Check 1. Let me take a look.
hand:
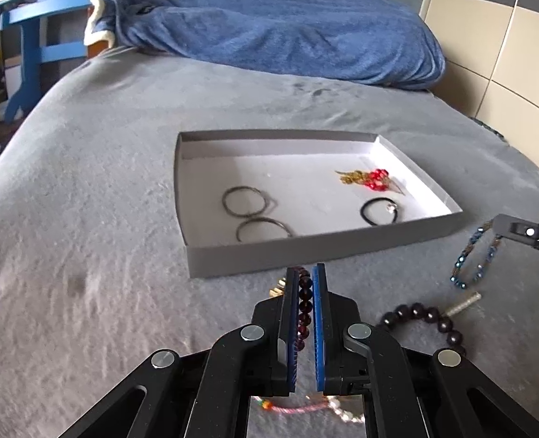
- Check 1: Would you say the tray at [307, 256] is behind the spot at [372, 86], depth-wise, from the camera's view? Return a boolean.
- False
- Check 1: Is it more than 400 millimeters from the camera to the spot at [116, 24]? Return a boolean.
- True
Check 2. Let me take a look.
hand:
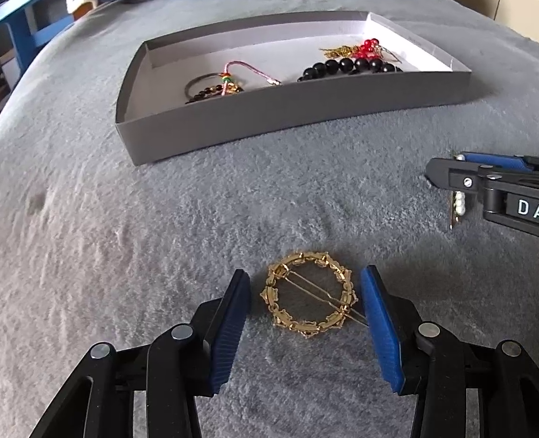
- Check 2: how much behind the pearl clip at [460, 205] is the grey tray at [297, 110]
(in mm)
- About 46 millimeters
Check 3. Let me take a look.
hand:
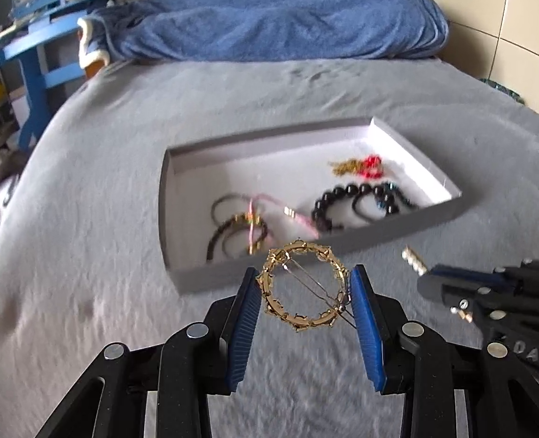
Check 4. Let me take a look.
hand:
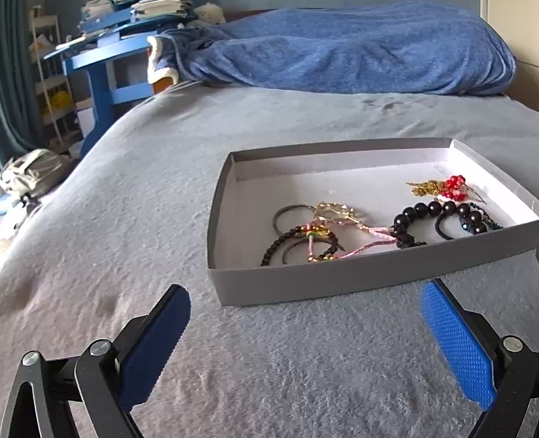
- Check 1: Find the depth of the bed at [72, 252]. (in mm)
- About 209 millimeters
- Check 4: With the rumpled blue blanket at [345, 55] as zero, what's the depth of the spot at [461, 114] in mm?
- About -265 millimeters
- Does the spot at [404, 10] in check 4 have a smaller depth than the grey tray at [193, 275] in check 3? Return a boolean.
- False
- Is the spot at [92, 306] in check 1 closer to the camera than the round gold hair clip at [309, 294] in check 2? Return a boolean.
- False
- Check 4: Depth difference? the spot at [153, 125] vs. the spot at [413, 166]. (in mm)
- About 226 millimeters
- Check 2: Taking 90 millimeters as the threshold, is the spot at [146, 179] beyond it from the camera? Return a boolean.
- True
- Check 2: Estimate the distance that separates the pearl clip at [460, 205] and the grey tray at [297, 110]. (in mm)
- About 118 millimeters
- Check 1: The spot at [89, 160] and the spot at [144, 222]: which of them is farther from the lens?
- The spot at [89, 160]
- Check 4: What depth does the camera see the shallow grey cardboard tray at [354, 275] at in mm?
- About 173 millimeters
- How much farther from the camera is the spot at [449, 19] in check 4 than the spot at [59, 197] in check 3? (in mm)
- 439 millimeters
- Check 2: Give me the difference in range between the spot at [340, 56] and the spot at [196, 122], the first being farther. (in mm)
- About 100 millimeters
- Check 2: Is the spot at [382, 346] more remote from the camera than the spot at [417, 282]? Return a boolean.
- False
